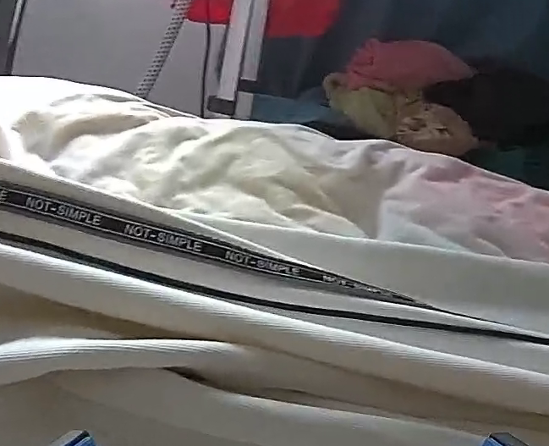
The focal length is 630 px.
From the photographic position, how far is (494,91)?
51.57 inches

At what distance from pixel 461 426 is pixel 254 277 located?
5.47 inches

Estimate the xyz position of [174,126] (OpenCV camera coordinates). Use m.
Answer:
(-0.091, -0.089, 0.567)

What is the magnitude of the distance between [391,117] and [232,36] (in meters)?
0.38

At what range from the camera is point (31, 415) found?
246 mm

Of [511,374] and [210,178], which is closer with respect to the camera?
[511,374]

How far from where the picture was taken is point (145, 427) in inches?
10.24

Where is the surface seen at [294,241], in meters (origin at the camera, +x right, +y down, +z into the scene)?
(0.014, 0.013, 0.433)

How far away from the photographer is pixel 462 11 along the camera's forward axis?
1.48m

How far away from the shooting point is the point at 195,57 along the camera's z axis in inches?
50.43

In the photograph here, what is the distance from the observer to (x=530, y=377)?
0.973 feet

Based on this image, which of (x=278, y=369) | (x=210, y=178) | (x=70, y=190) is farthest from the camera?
(x=210, y=178)

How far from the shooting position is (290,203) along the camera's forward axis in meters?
0.50

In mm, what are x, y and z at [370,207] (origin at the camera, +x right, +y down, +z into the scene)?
(81, -13, 527)

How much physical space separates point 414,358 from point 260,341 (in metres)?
0.08

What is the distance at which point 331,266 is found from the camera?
0.43 meters

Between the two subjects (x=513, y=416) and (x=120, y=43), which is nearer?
(x=513, y=416)

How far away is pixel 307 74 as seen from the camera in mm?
1509

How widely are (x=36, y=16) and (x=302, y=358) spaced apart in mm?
1629

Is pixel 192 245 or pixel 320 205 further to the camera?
pixel 320 205

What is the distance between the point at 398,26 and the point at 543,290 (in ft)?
3.91

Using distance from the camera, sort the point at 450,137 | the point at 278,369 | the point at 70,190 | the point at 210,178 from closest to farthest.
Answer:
the point at 278,369 → the point at 70,190 → the point at 210,178 → the point at 450,137

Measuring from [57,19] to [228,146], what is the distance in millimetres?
1309
